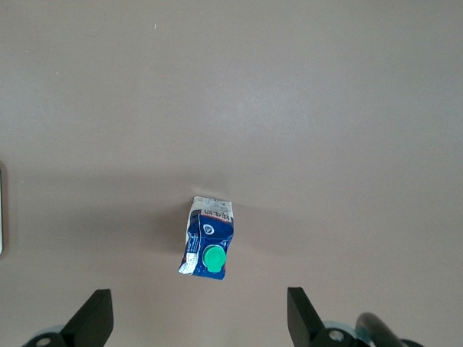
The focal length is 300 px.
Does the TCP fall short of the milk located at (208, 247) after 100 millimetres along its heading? Yes.
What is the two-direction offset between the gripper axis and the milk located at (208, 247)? Left: 3 millimetres, down: 54 millimetres.
